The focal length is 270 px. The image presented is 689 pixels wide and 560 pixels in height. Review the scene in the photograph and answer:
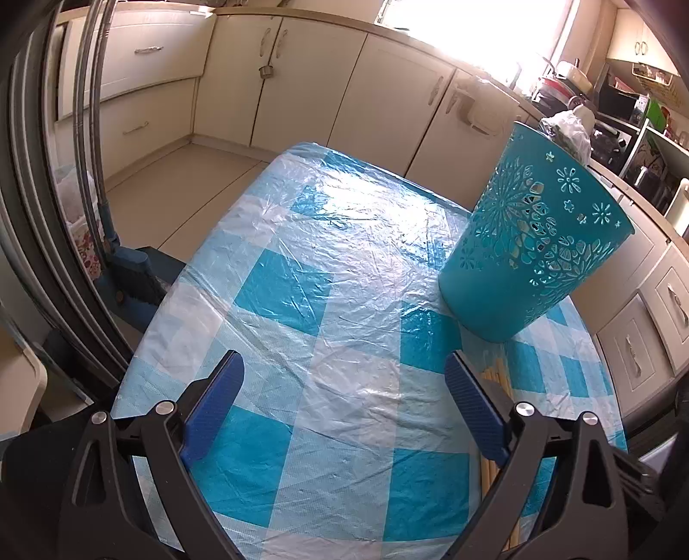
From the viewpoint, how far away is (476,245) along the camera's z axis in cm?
18.6

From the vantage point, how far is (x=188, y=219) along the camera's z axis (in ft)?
2.582

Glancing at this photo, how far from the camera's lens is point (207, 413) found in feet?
0.244

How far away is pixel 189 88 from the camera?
2.772 ft

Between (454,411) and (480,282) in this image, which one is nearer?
(454,411)

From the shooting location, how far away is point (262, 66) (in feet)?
2.704

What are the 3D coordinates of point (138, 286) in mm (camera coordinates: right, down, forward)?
(-377, 11, 381)

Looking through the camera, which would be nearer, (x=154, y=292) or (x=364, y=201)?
(x=364, y=201)

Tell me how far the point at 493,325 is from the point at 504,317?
0.041 ft

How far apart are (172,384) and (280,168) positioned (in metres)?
0.250

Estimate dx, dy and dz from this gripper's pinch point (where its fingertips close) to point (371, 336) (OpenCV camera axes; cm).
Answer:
(1.9, 0.2, 4.1)

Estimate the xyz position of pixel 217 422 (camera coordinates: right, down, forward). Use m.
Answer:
(-0.046, 0.053, 0.080)

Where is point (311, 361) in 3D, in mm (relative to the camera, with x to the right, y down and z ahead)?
(-17, 46, 145)

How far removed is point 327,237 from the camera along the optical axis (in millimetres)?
225

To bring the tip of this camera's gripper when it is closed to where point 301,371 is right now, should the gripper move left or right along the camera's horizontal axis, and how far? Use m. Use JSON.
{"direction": "left", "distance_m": 0.023}

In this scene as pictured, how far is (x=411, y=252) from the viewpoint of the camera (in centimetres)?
25.4

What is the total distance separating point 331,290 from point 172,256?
704mm

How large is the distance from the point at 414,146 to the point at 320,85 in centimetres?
47.8

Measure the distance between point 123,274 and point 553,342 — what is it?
2.214 feet

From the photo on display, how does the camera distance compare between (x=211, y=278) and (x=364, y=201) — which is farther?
(x=364, y=201)

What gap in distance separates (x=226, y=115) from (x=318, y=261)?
1.250 meters

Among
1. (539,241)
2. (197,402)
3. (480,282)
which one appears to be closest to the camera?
(197,402)

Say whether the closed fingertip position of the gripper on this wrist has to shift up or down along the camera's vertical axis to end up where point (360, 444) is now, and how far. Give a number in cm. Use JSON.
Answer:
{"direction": "down", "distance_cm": 5.1}

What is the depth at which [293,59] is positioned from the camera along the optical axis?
0.803m

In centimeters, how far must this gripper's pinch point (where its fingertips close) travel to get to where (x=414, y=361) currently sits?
6.5

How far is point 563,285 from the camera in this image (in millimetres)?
143

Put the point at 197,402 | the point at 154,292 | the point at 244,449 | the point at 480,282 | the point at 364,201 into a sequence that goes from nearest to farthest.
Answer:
the point at 197,402 → the point at 244,449 → the point at 480,282 → the point at 364,201 → the point at 154,292
